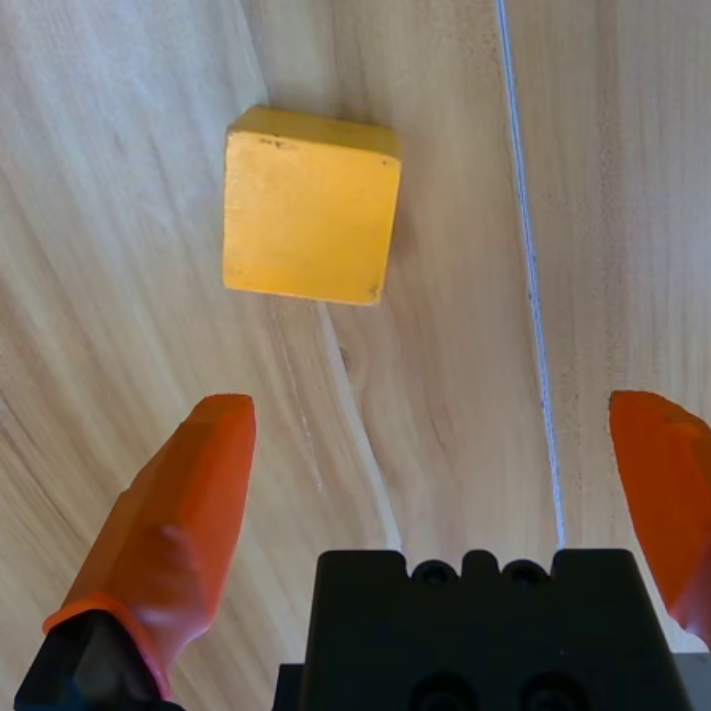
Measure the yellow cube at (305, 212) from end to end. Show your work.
Physical size ~ 4.6 cm
Endpoints: (295, 294), (318, 118)
Size in pixels = sqrt((318 - 295)**2 + (294 - 118)**2) = 177 px
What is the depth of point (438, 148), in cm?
18.0
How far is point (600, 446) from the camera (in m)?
0.237
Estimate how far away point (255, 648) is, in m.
0.278
